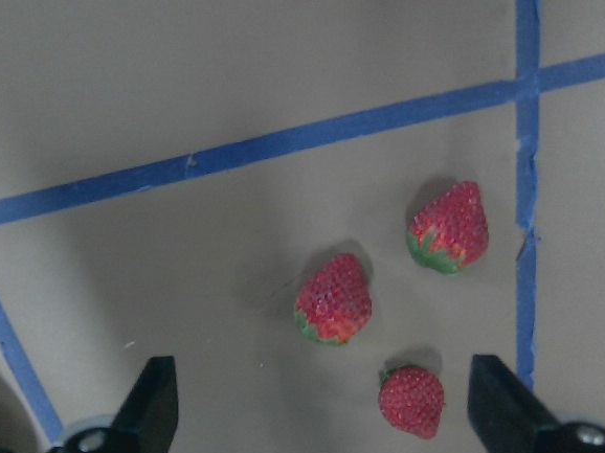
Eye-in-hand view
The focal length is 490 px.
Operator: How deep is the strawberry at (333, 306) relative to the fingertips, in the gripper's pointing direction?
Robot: 0.040 metres
